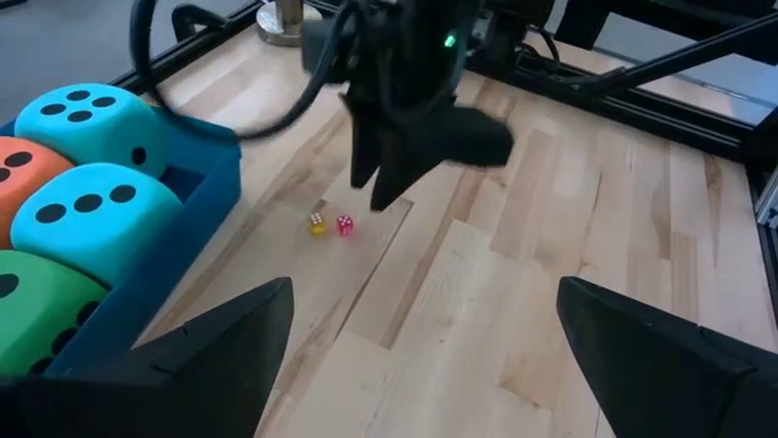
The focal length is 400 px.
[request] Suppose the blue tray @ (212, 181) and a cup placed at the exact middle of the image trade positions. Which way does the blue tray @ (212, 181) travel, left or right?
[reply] right
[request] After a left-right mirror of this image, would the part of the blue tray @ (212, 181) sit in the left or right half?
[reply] right
